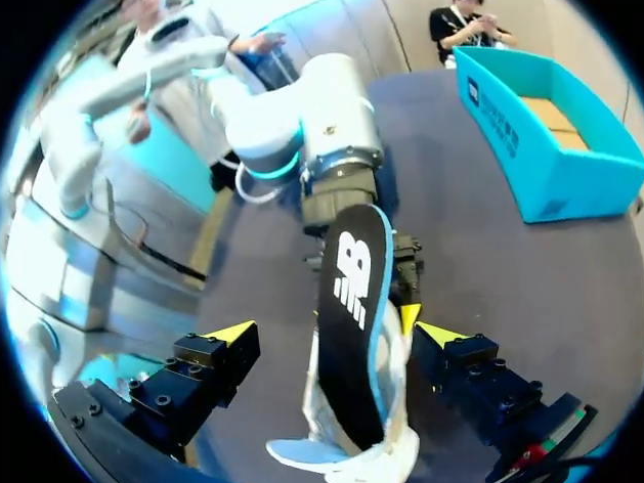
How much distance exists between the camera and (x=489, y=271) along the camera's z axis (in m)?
0.21

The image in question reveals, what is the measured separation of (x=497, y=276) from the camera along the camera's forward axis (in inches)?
7.85

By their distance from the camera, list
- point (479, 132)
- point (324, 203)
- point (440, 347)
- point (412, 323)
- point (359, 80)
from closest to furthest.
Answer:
1. point (440, 347)
2. point (324, 203)
3. point (412, 323)
4. point (359, 80)
5. point (479, 132)

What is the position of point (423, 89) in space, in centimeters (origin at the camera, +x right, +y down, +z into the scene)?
(26.1, -41.1, 42.4)

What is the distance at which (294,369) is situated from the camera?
275 millimetres

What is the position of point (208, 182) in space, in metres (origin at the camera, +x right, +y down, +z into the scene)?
(-1.422, -0.735, 2.356)

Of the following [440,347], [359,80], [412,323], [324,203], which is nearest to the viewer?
[440,347]

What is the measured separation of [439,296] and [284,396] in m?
0.27

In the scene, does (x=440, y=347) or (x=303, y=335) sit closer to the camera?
(x=440, y=347)

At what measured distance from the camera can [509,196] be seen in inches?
8.88

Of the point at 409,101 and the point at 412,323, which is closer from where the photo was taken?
the point at 412,323

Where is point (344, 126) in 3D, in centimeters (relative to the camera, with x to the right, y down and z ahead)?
(2.3, -12.7, 21.2)

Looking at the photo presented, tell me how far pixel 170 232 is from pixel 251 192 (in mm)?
2007

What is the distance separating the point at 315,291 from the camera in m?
0.32

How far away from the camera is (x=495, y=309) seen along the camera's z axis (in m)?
0.18

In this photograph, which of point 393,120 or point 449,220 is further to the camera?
point 393,120

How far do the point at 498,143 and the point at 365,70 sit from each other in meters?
1.73

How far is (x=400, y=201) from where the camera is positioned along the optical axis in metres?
0.31

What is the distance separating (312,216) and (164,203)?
2.40 meters

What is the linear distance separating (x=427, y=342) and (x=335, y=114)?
23.8 centimetres

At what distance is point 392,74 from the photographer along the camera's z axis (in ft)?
4.45

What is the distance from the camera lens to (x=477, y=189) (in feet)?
0.84

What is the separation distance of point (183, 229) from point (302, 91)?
2.38 meters
